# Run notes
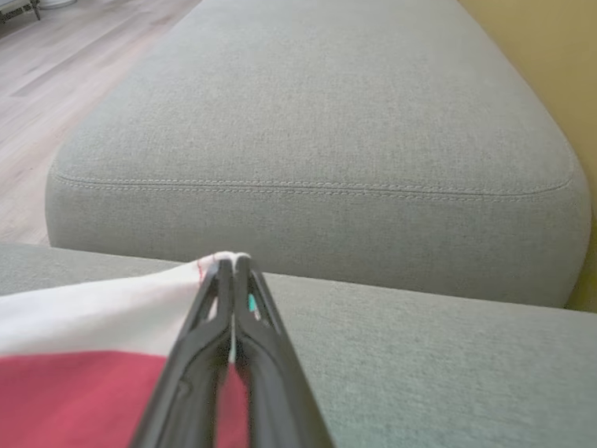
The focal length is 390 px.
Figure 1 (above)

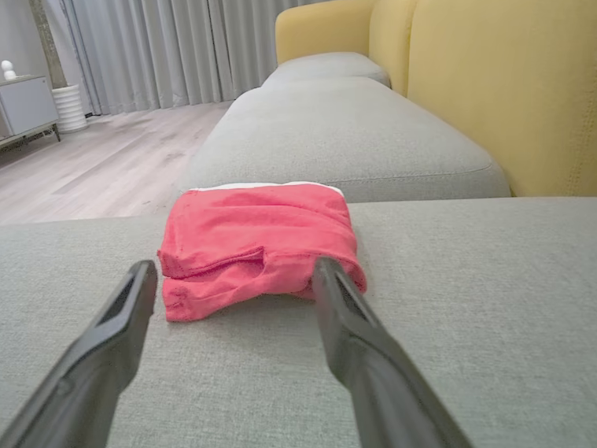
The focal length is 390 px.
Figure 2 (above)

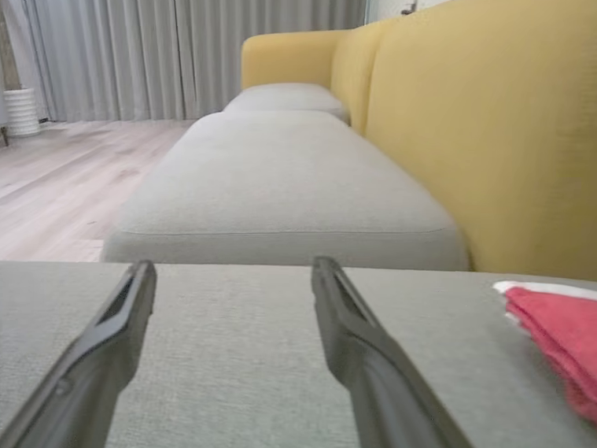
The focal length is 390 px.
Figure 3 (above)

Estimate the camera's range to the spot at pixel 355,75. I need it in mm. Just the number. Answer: 1732
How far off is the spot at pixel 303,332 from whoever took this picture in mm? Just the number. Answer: 288
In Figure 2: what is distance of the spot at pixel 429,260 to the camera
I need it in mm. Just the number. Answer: 328
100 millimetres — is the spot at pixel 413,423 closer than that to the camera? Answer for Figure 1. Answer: No
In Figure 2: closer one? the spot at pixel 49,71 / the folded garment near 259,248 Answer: folded garment near 259,248
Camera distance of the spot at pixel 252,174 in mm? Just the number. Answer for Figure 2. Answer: 662
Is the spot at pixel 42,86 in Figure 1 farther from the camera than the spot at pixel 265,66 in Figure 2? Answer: No
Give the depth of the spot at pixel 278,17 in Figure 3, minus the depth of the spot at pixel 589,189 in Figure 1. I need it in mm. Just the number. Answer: 2917
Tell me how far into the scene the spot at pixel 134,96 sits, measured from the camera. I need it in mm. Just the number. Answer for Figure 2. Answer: 3698
